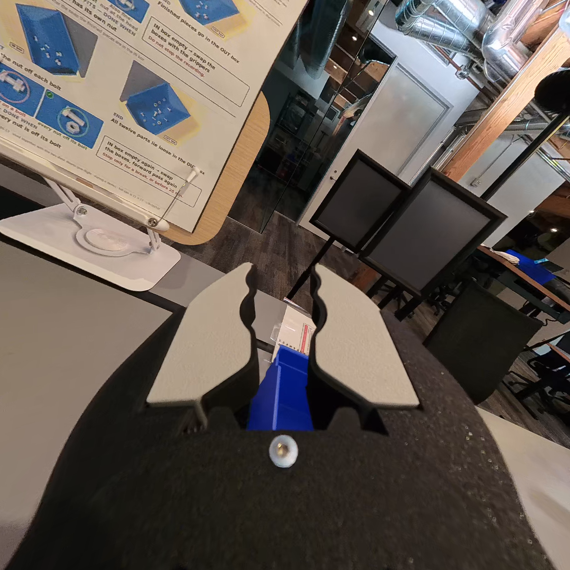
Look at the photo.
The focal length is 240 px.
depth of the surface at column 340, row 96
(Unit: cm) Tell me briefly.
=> Looks like 319.4 cm.
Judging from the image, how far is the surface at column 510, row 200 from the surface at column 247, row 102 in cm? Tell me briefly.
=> Straight line: 586.3 cm.
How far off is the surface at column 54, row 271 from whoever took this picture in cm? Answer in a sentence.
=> I'd estimate 34.3 cm.
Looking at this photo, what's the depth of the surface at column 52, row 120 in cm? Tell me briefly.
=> Maybe 28.3 cm.
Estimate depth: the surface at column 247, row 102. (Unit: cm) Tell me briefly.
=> Looks like 31.6 cm.
